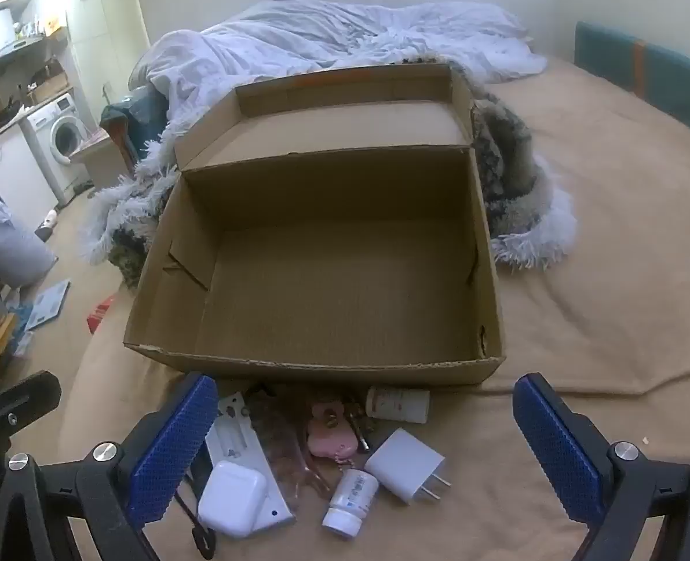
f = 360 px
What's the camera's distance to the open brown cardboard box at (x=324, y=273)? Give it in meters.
0.352 meters from the camera.
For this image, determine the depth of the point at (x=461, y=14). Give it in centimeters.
The point at (x=461, y=14) sits about 118.9 centimeters away.
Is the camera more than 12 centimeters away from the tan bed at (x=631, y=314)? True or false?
true
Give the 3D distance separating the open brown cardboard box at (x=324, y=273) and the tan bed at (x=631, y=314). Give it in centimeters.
Close to 31.7 centimeters.
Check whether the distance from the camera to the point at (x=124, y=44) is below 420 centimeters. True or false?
true
